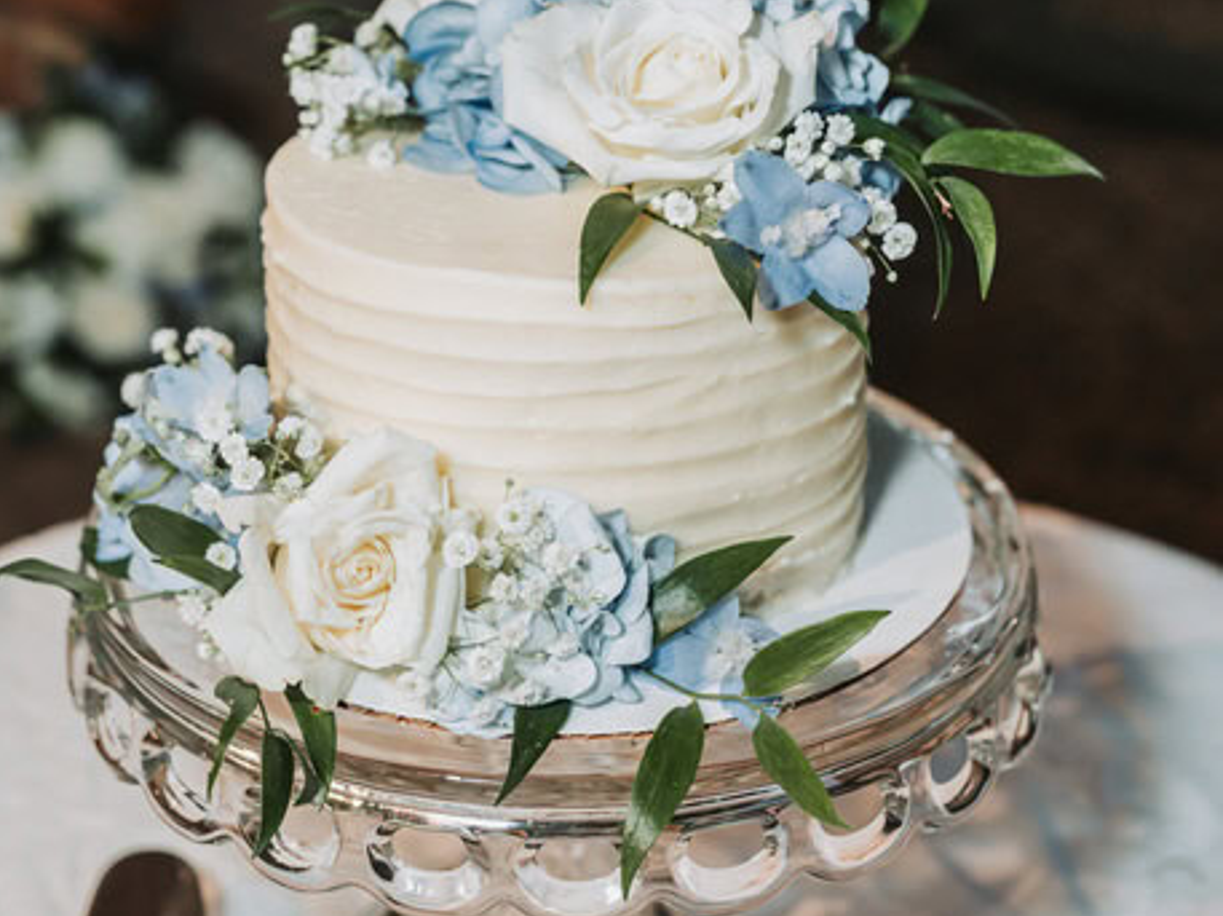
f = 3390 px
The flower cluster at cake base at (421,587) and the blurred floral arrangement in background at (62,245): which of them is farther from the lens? The blurred floral arrangement in background.
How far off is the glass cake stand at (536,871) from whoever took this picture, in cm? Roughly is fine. 92cm.
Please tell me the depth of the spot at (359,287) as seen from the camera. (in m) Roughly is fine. 0.92m.
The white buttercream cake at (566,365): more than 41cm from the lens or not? Yes.
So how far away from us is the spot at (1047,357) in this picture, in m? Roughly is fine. 2.48m.
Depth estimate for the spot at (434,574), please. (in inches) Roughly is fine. 35in.
